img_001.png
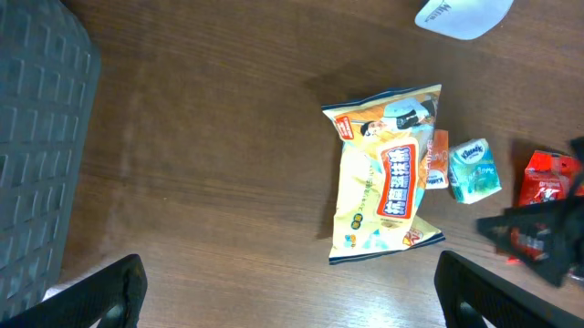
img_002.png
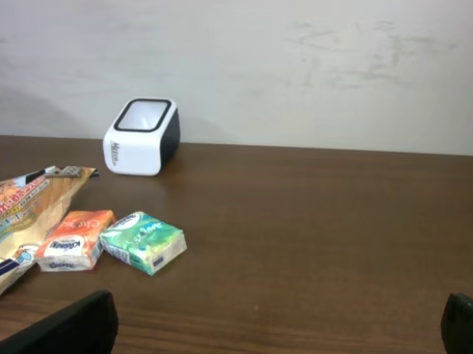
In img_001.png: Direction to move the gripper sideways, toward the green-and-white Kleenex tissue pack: right.
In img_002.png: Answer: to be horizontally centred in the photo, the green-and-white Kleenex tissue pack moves right.
